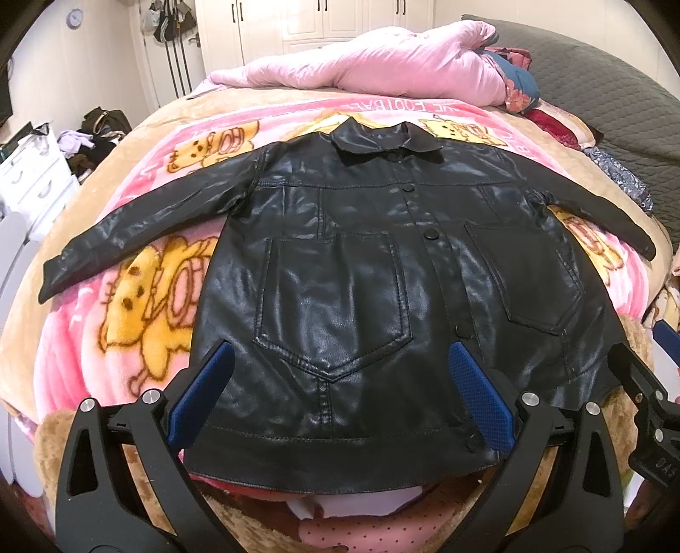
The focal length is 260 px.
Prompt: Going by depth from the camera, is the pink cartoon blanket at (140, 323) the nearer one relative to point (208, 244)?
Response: yes

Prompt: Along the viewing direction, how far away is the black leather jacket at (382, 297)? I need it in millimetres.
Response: It's roughly 223 millimetres from the lens.

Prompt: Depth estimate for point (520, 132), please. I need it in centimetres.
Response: I'd say 67.0 centimetres.

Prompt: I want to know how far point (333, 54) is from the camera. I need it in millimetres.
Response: Depth: 741 millimetres.

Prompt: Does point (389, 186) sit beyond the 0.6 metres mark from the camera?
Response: no

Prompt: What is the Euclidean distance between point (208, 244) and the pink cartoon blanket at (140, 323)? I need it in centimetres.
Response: Close to 12.7 centimetres.

